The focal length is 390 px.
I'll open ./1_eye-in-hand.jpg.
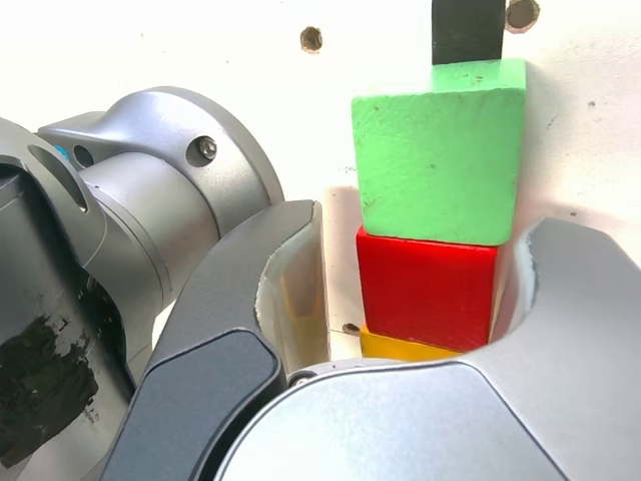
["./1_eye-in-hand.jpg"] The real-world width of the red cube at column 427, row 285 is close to 4 cm.
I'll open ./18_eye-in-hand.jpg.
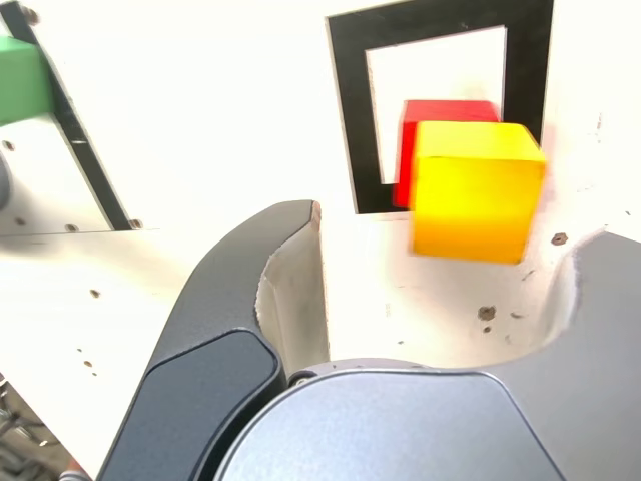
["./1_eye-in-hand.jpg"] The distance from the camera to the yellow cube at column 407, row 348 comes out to 13 cm.
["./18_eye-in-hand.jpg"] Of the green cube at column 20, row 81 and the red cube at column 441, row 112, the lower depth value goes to the red cube.
